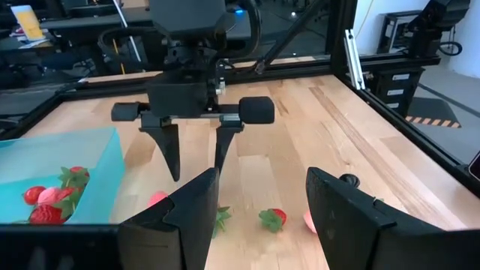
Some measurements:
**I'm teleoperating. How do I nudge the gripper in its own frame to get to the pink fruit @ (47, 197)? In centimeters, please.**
In the gripper's own frame, the offset from the fingertips to the pink fruit @ (47, 197) is 25.6 centimeters to the left, 11.9 centimeters down and 16.1 centimeters forward.

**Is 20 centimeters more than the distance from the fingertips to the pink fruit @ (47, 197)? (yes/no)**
No

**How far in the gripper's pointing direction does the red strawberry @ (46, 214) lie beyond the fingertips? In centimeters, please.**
About 13.5 centimeters.

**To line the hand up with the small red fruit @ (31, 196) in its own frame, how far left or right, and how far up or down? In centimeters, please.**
Move the gripper 28.9 centimeters to the left and 12.5 centimeters down.

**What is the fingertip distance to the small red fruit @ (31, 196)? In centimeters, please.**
It's 36.0 centimeters.

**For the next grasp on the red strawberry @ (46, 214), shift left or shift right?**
It's left for the red strawberry @ (46, 214).

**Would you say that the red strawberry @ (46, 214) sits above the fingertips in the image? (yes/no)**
No.

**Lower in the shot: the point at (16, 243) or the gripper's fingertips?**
The point at (16, 243) is lower in the shot.

